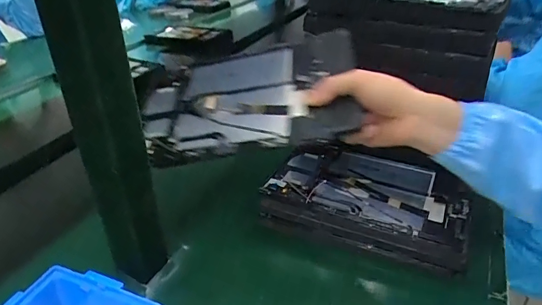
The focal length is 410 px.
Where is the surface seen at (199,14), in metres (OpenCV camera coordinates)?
(-0.304, -0.583, 1.743)

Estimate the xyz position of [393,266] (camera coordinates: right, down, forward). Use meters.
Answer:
(0.139, 0.129, 0.468)

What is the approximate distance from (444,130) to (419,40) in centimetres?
12.8

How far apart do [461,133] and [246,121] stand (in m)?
0.223

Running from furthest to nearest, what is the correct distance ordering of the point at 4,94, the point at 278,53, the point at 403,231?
the point at 4,94 > the point at 278,53 > the point at 403,231

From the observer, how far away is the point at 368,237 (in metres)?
0.472

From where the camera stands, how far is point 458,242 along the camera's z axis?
44.5 cm

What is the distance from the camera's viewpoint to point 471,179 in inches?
16.76

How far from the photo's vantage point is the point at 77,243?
74.4 cm

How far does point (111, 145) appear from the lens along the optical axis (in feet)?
1.176

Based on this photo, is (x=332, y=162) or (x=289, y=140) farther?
(x=332, y=162)

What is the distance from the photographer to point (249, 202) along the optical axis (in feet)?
1.731

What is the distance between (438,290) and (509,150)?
0.164 m

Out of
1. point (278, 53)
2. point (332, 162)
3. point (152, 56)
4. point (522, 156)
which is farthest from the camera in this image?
point (152, 56)

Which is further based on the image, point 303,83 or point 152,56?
point 152,56

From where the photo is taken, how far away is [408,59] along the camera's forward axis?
509 mm

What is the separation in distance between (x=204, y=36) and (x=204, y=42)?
0.065 feet

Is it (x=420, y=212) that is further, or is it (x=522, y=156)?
(x=420, y=212)

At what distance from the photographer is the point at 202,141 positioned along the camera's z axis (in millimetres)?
468

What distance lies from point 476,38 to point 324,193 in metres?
0.259

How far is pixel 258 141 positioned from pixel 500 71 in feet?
1.619

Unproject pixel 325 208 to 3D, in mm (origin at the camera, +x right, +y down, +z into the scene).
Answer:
(65, 67, 490)

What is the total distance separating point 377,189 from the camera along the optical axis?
52.4 centimetres
